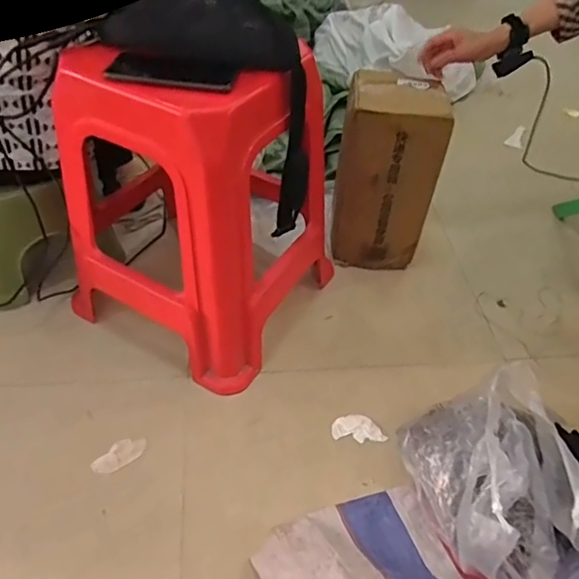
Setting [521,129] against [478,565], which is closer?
[478,565]

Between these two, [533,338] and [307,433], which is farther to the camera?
[533,338]

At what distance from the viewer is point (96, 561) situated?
730mm

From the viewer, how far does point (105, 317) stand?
104.4 cm

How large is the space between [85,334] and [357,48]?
51.54 inches

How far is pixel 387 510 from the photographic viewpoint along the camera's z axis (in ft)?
2.666

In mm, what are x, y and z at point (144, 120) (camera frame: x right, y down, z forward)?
(-190, -221, 692)

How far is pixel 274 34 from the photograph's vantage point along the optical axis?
699 mm

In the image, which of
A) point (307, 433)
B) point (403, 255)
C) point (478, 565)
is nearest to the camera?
point (478, 565)

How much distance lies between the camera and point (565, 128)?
1725 millimetres

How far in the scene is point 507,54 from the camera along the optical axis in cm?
101.2

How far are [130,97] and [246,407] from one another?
51.4cm

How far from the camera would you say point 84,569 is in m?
0.720

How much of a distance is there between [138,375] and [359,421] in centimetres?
40.4

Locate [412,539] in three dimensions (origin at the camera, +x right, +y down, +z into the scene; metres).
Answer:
(0.183, 0.370, 0.786)

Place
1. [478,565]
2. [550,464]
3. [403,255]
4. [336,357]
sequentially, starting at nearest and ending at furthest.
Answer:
[478,565] < [550,464] < [336,357] < [403,255]

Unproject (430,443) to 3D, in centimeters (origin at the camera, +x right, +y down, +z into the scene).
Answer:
(21.8, 23.7, 81.6)

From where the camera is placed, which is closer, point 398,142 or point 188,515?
point 188,515

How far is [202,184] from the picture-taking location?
2.314 feet

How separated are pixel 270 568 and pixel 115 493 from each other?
0.265 metres

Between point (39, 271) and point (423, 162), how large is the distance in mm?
766

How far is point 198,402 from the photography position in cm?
91.2

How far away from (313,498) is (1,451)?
0.517 meters
